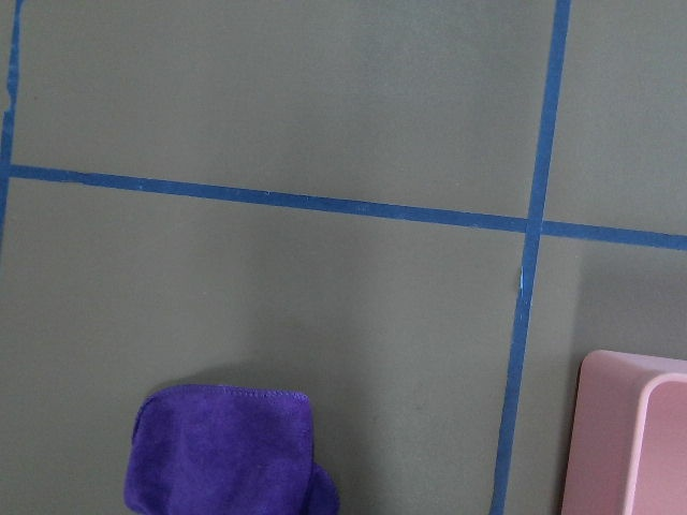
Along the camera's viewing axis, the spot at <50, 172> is 37.9 cm out.
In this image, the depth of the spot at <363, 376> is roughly 36.2 cm.
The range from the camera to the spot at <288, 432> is 34.1 cm.
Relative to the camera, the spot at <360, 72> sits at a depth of 35.6 cm.
